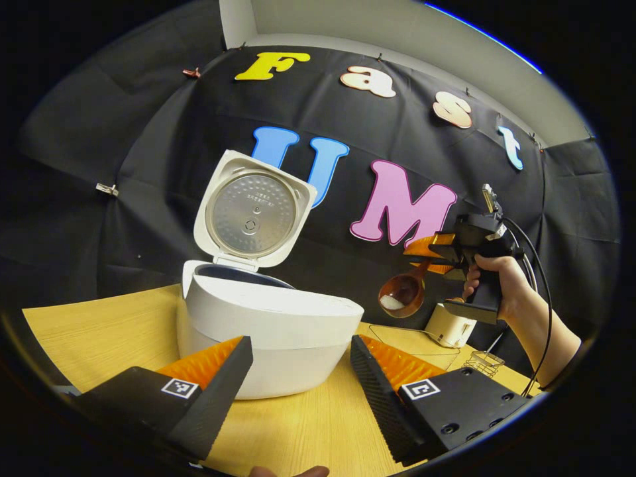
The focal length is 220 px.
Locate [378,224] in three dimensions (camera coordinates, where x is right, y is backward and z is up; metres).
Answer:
(0.201, -0.681, 0.052)

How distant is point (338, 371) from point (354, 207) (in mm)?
538

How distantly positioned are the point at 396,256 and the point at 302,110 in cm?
69.0

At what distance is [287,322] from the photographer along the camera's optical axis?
186 millimetres

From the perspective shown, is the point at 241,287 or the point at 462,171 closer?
the point at 241,287

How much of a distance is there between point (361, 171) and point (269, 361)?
2.160 feet

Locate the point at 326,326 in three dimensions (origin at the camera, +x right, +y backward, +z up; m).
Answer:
(0.010, -0.216, -0.110)

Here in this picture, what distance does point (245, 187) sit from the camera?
404 mm

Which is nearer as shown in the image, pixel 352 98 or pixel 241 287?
pixel 241 287

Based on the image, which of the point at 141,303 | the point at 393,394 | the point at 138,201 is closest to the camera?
the point at 393,394

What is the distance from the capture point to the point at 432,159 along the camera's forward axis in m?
0.664

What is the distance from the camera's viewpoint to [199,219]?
36.8 centimetres

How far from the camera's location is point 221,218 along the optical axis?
399 mm

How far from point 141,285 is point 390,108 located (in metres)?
1.247

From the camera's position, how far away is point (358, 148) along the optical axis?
0.667 metres

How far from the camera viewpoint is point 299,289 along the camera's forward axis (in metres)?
0.725

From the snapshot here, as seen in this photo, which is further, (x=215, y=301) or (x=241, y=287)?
(x=241, y=287)

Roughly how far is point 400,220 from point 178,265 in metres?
0.836

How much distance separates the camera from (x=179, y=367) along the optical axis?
7.4 centimetres

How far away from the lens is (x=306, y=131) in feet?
2.168

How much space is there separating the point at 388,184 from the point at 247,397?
0.722 m

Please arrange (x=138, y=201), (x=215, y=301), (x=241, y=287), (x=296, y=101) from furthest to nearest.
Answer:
(x=296, y=101), (x=138, y=201), (x=241, y=287), (x=215, y=301)

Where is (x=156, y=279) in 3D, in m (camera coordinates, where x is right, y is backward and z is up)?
(-0.624, -0.637, -0.178)
